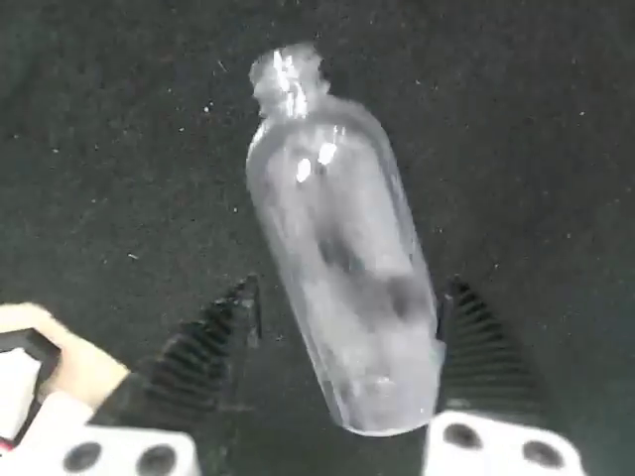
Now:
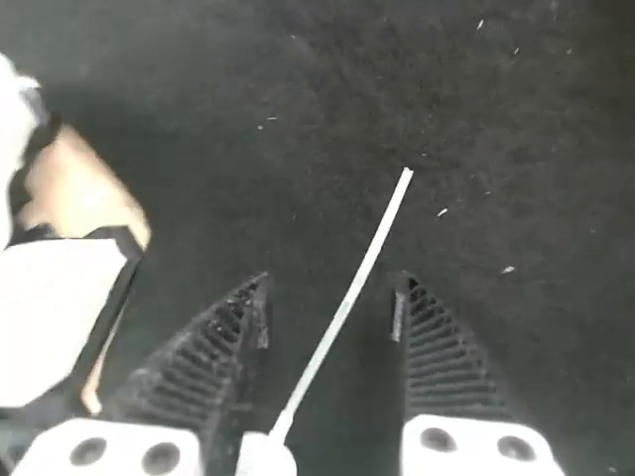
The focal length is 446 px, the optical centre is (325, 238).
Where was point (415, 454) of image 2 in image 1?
on the gripper
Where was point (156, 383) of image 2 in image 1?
on the gripper
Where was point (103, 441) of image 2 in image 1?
on the gripper
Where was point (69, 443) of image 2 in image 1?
on the gripper
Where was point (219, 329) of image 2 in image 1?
on the gripper
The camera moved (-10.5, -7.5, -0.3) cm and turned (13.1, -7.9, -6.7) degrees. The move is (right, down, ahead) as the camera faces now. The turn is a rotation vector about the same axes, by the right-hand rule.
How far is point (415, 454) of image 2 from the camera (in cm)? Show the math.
In image 1: it moves with the camera, so can't triangulate
Depth ≈ 7.4 cm
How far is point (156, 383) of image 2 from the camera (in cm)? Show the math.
In image 1: it moves with the camera, so can't triangulate
Depth ≈ 9.1 cm
